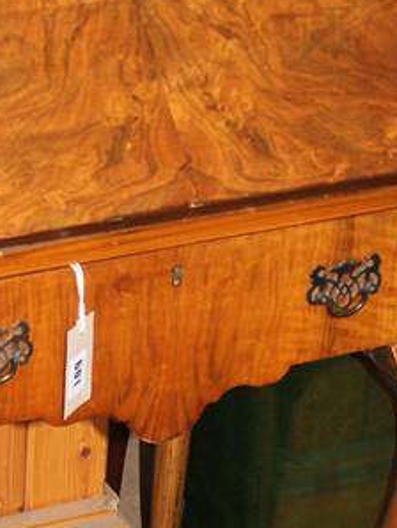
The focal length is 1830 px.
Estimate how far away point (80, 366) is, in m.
1.684
